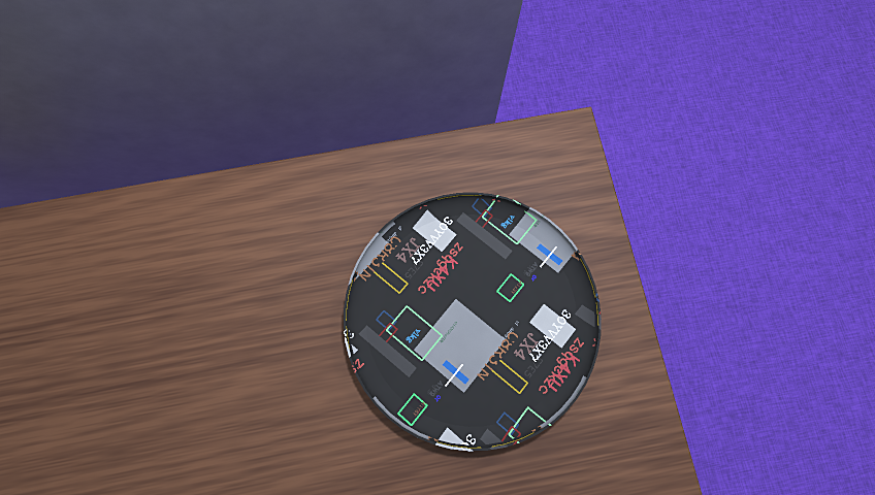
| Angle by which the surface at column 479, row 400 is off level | 0° |
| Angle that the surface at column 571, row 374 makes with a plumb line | 67° |
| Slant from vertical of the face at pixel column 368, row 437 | 90° |
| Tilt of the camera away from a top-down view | 14° |
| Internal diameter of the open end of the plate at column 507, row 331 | 0.26 m |
